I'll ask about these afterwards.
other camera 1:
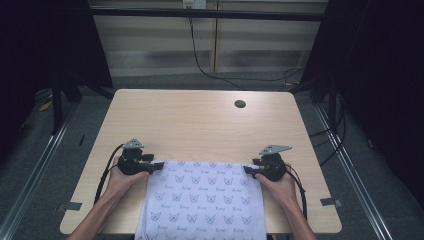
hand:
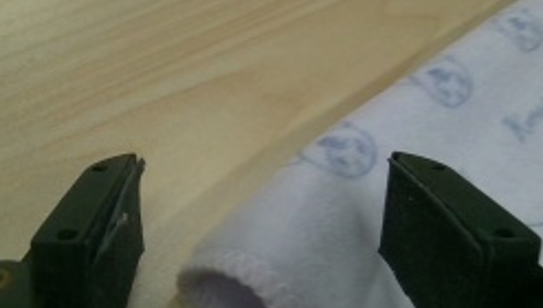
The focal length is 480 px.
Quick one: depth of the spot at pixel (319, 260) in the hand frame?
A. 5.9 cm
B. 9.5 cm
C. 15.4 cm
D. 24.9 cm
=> B
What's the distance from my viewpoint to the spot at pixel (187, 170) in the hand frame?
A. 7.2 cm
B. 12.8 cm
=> B
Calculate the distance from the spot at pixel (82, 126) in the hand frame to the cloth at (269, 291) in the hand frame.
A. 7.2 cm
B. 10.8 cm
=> A
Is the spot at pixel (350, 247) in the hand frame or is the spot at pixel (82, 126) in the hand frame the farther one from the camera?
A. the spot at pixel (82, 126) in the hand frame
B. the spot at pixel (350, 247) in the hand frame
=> A
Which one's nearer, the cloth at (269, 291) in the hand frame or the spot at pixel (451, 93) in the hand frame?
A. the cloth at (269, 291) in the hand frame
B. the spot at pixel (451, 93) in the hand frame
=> A
